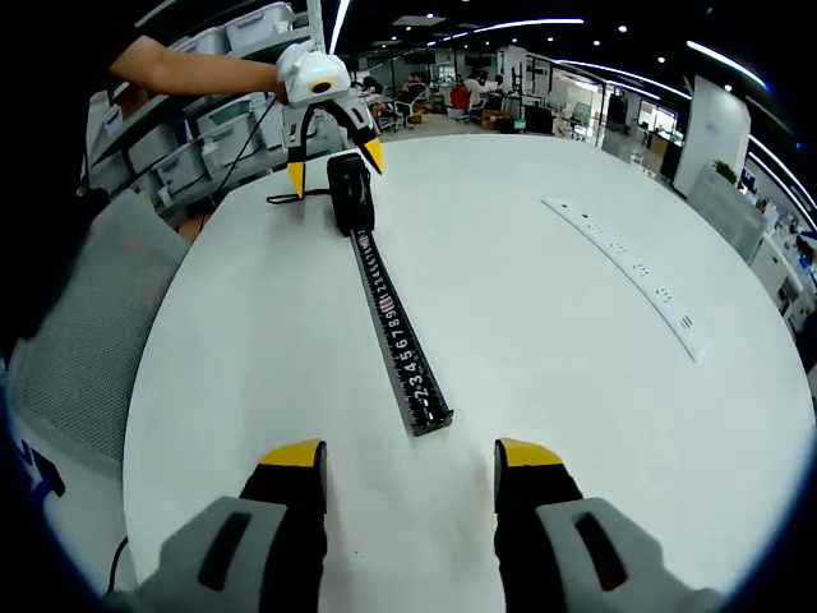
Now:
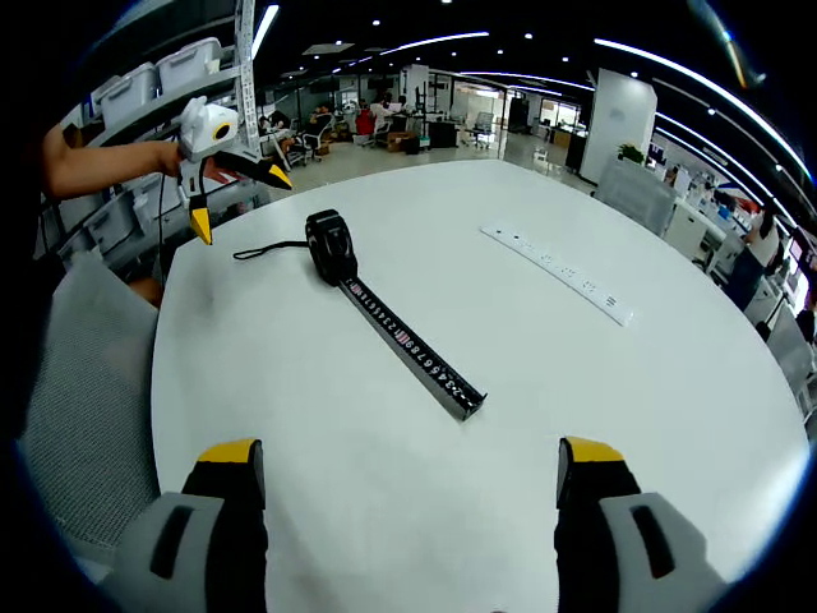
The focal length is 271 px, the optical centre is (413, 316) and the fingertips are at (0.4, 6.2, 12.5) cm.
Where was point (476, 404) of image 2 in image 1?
[438, 420]
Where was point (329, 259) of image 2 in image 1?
[344, 206]
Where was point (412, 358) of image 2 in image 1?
[386, 332]
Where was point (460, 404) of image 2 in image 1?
[415, 413]
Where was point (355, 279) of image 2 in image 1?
[368, 230]
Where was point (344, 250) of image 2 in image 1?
[357, 197]
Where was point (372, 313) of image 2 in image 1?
[367, 270]
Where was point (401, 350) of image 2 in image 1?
[378, 319]
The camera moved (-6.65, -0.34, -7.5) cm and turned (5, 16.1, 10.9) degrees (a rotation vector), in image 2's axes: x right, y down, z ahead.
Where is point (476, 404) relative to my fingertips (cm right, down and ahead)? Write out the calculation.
In image 1: (438, 420)
Lens distortion: small
With the camera's turn undone = (438, 420) rotated by (-5, -16.1, -10.9) degrees = (384, 449)
Parallax in x = 384 − 476 = -92 px
Pixels from centre = 384 − 413 = -29 px
Depth = (focal length × move right − pixels from centre × move ahead) / parallax = (271 × (-6.65) − (-29) × (-7.5)) / (-92) = (-1802.15 − 217.5) / (-92) = -2019.65 / (-92) = 22.0 cm
Right of the camera ≈ 5.4 cm
Down from the camera ≈ 7.6 cm
Offset = (right, down, depth) − fingertips = (5.4, 7.6, 22.0) − (0.4, 6.2, 12.5) = (5.0, 1.4, 9.5) cm
Is that point where the fingertips would close? no
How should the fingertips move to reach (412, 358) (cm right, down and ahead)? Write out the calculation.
In image 1: (386, 332)
Lens distortion: small
With the camera's turn undone = (386, 332) rotated by (-5, -16.1, -10.9) degrees = (311, 371)
Parallax in x = 311 − 412 = -101 px
Pixels from centre = 311 − 413 = -102 px
Depth = (focal length × move right − pixels from centre × move ahead) / parallax = (271 × (-6.65) − (-102) × (-7.5)) / (-101) = (-1802.15 − 765) / (-101) = -2567.15 / (-101) = 25.4 cm
Right of the camera = (x − centre x) × depth / focal length = (412 − 413) × 25.4 / 271 = -0.1 cm
Down from the camera = (y − centre y) × depth / focal length = (358 − 316) × 25.4 / 271 = 3.9 cm
Offset = (right, down, depth) − fingertips = (-0.1, 3.9, 25.4) − (0.4, 6.2, 12.5) = (-0.5, -2.3, 12.9) cm
Is that point where the fingertips would close? no
